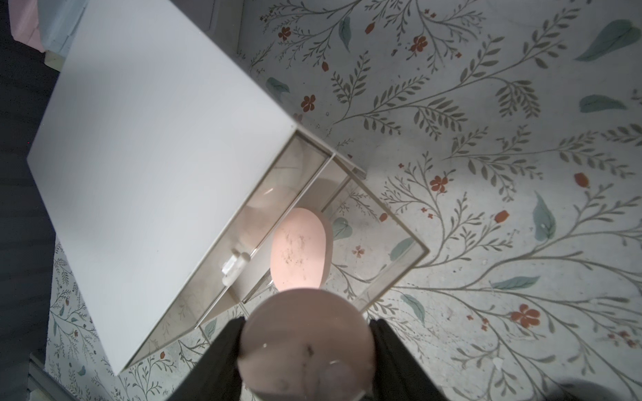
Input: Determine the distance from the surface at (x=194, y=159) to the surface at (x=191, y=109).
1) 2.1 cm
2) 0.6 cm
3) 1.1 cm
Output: 1
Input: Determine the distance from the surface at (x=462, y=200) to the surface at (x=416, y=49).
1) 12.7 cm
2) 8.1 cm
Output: 1
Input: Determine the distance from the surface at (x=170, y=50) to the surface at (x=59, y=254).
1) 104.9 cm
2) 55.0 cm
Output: 2
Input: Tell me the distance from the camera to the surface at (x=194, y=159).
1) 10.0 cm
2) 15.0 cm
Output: 1
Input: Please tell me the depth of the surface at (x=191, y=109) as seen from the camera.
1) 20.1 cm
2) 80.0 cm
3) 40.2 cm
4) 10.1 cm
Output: 4
